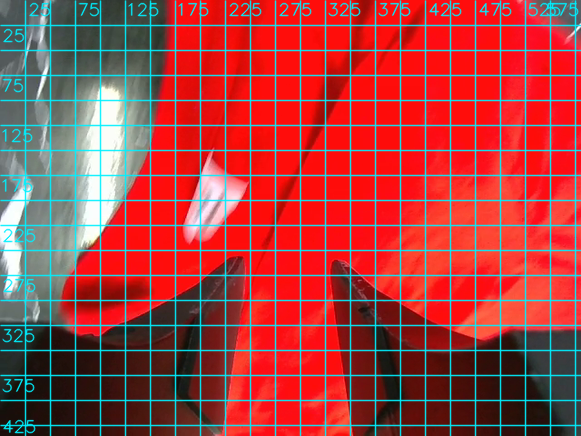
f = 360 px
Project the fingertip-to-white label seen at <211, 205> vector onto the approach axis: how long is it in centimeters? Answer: 0.8 cm
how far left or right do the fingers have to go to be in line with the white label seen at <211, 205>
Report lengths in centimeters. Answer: 2.8 cm to the left
